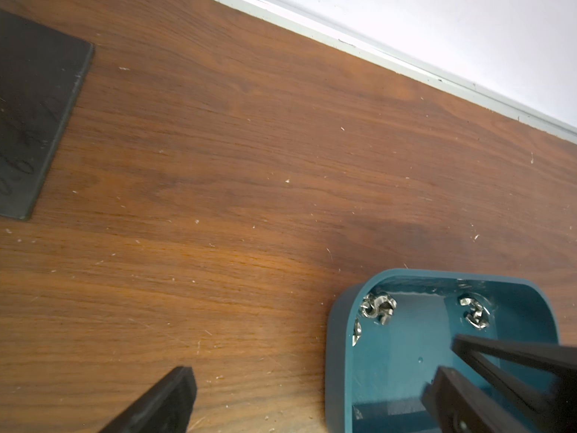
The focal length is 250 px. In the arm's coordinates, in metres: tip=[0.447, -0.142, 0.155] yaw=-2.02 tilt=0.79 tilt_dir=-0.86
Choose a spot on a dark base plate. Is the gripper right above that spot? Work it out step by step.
Dark base plate: pixel (31, 103)
Going straight down, the gripper lands at: (252, 330)
Offset right in the image ~ -0.172 m
Offset up in the image ~ 0.159 m
Image right, in the arm's axes = (cos(yaw), sin(yaw)) = (cos(-2.02), sin(-2.02)) = (-0.434, -0.901)
Image up, in the arm's axes = (-sin(yaw), cos(yaw)) = (0.901, -0.434)
Move = offset right * image right + offset up * image up = -0.172 * (-0.434, -0.901) + 0.159 * (0.901, -0.434) = (0.218, 0.086) m
Target = tip + move = (0.447, -0.142) + (0.218, 0.086) = (0.665, -0.056) m
Length of the move = sqrt(0.218**2 + 0.086**2) = 0.234 m
Lined up (within 0.02 m)? 0.234 >= 0.02, so no
